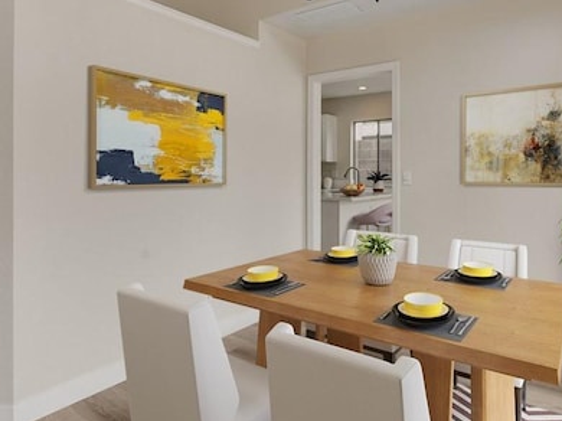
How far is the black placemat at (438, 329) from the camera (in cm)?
132.7
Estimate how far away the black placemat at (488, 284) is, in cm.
185.3
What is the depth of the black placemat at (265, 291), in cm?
178.2
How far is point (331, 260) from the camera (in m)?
2.25
